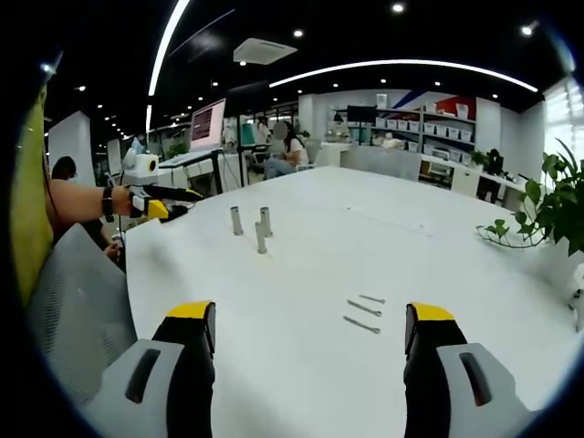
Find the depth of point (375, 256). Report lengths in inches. 14 in
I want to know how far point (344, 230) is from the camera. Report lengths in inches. 17 in
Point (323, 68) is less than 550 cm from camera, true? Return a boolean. True
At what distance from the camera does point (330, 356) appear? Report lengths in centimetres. 18 cm
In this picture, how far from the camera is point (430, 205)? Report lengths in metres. 0.59 m
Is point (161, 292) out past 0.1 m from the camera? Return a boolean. True
